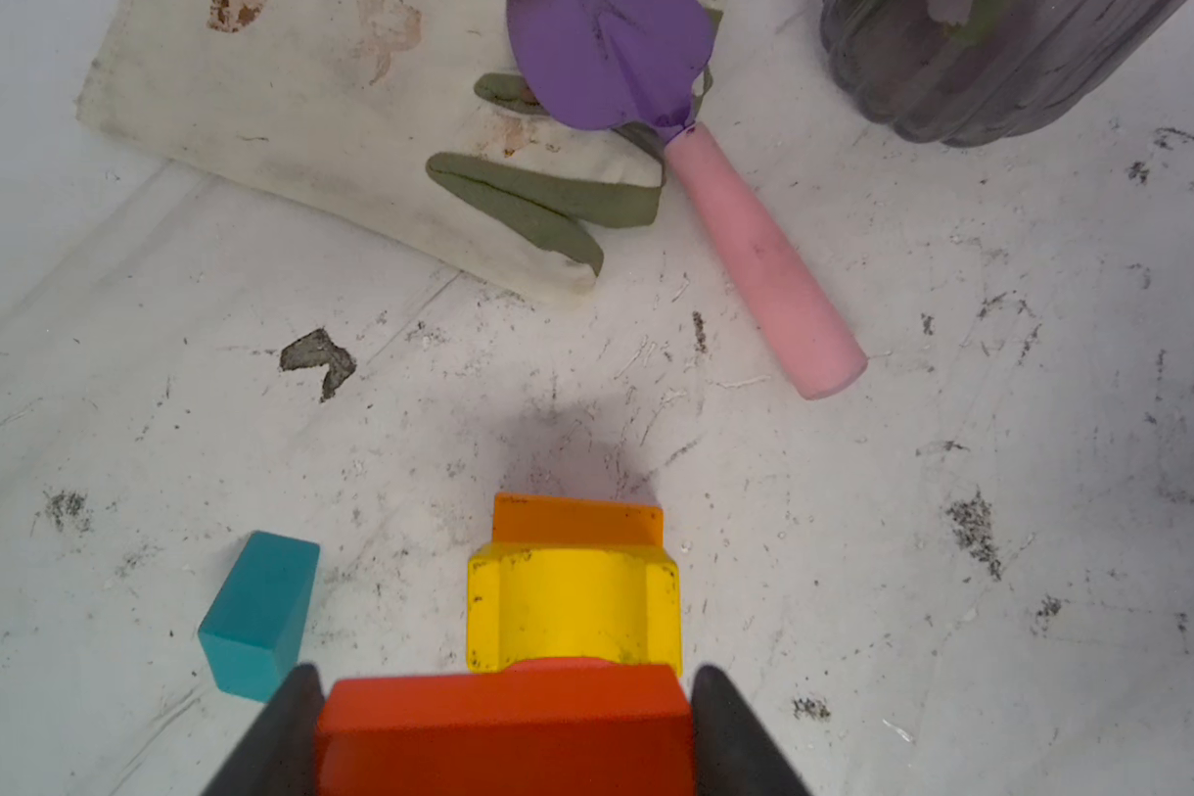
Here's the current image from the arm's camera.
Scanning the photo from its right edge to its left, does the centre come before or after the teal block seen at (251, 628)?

before

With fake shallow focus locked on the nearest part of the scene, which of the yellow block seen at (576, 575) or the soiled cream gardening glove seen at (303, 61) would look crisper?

the yellow block

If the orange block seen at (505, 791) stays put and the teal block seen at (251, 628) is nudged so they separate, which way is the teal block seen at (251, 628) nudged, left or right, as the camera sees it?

left

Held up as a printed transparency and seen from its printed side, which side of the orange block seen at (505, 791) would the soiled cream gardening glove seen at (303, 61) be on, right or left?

left

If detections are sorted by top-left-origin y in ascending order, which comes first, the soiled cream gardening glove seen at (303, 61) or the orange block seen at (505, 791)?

the soiled cream gardening glove

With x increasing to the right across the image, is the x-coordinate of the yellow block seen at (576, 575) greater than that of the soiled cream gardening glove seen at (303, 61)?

yes

